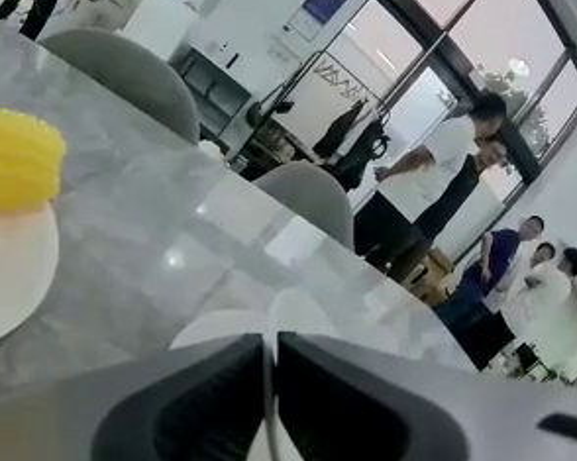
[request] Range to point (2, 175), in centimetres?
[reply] 10.2 centimetres
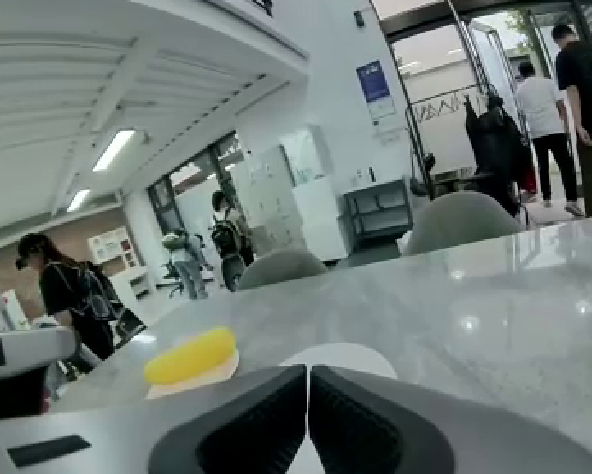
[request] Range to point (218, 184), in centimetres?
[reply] 433.1 centimetres
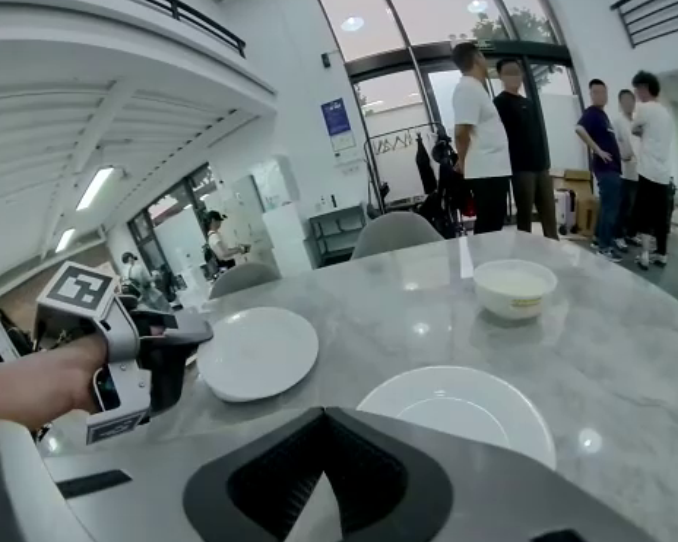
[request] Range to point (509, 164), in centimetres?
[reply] 115.5 centimetres
